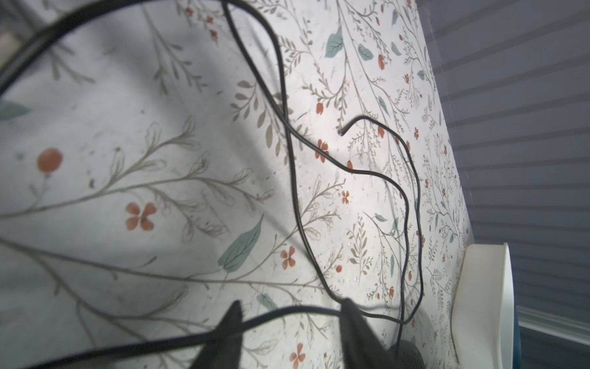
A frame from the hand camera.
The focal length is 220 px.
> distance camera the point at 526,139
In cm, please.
Around 41.8 cm.
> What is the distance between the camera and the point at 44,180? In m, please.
Approximately 0.073 m.
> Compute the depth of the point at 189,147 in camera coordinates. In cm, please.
10.6 cm.
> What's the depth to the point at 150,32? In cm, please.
Looks like 9.7 cm.
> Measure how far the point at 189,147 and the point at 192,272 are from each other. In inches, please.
They're about 2.2 in apart.
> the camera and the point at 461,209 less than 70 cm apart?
Yes.
